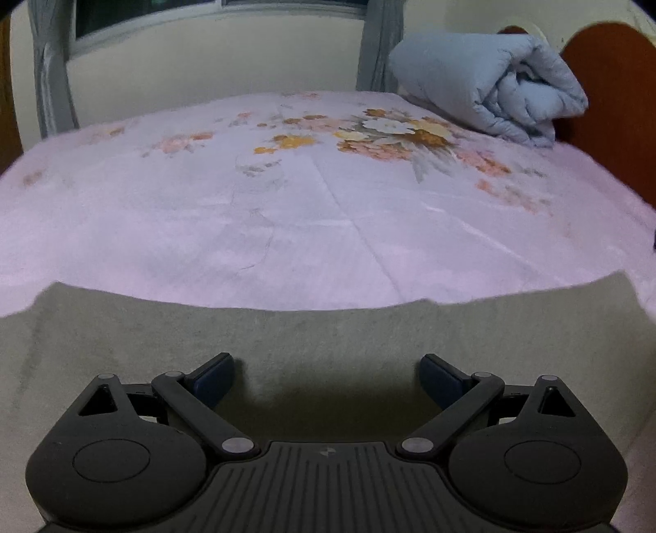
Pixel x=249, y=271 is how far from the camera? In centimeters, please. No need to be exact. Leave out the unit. 24
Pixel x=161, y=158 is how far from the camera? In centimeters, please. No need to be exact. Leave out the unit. 43
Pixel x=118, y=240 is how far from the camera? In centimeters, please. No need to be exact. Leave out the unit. 26
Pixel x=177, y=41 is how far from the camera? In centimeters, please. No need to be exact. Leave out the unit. 97
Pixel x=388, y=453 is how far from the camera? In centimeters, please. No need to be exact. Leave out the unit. 6
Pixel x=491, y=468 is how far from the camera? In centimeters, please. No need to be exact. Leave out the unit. 5
